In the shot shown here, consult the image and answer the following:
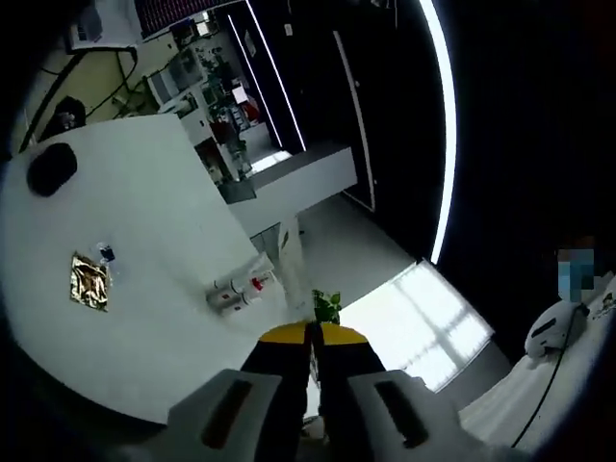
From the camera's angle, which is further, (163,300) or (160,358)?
(163,300)

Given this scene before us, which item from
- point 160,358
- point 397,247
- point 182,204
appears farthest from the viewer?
point 397,247

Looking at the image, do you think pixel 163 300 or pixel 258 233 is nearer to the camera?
pixel 163 300

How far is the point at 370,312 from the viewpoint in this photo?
259.4cm

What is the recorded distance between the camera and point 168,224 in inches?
16.43

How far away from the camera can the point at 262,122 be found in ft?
16.19

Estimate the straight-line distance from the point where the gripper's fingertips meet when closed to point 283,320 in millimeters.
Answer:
1093

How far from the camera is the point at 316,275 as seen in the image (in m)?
3.19

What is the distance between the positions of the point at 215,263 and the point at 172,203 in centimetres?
24.0

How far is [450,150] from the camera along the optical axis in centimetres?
134.0

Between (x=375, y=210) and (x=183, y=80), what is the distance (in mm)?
3713

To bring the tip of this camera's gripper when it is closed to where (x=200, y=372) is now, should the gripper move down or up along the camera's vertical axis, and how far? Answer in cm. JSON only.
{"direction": "down", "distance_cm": 19.6}

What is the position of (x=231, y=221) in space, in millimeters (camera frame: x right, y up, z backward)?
(-473, 59, -1144)

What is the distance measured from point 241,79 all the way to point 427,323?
21.636ft

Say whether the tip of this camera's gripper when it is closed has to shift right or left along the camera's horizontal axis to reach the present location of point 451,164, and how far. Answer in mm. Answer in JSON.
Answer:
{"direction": "right", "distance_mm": 1258}

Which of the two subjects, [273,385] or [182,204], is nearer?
[273,385]

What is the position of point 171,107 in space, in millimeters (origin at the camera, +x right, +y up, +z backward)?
(-1323, 1181, -1315)

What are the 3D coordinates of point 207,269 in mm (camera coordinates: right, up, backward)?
(-302, -109, -532)

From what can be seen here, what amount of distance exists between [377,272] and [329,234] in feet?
3.87

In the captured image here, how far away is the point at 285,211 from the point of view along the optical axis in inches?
129.59

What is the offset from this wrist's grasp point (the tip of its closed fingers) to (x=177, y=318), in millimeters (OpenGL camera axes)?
(-242, -108, -165)

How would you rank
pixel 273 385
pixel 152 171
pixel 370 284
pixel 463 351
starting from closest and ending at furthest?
pixel 273 385
pixel 152 171
pixel 463 351
pixel 370 284

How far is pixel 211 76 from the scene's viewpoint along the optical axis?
3.04 metres

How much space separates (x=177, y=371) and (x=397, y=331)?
8.839 ft

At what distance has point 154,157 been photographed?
43.9cm

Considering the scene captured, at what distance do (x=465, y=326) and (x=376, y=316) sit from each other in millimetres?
1326

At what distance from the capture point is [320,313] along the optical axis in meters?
1.23
